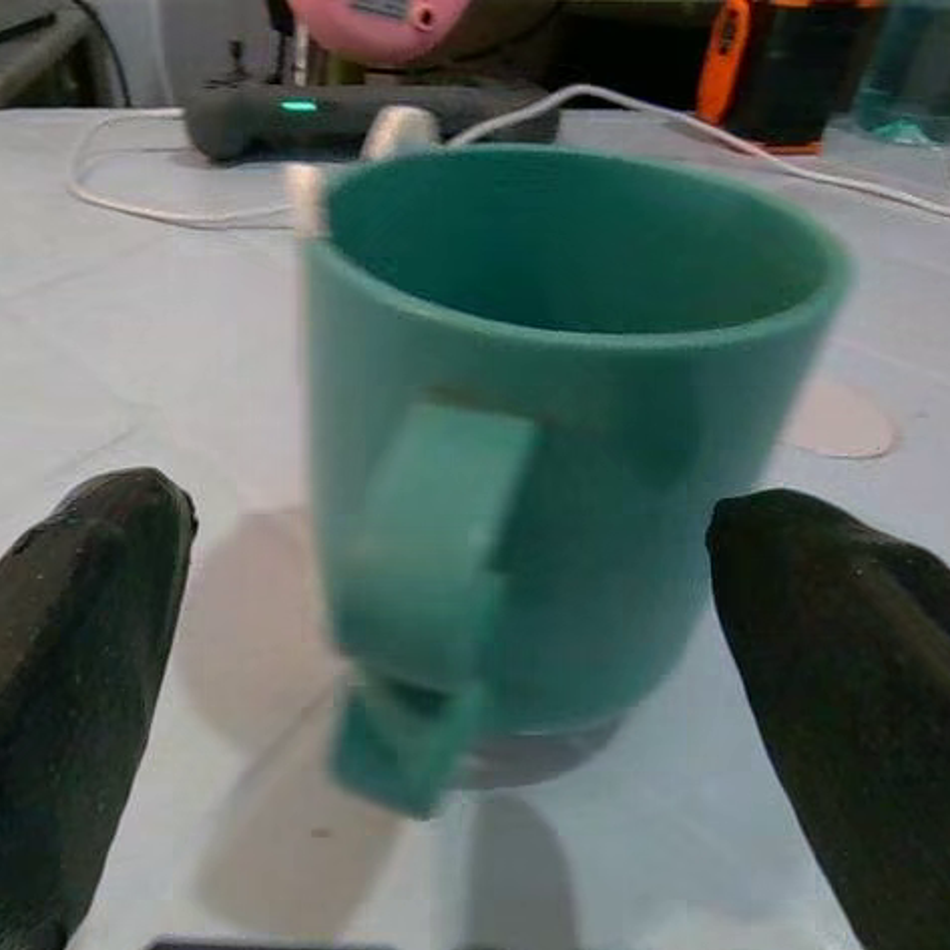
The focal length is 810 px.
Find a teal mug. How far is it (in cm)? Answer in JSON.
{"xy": [579, 432], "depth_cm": 9.6}
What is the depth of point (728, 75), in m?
0.465
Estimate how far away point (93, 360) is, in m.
0.272
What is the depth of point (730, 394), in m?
0.096
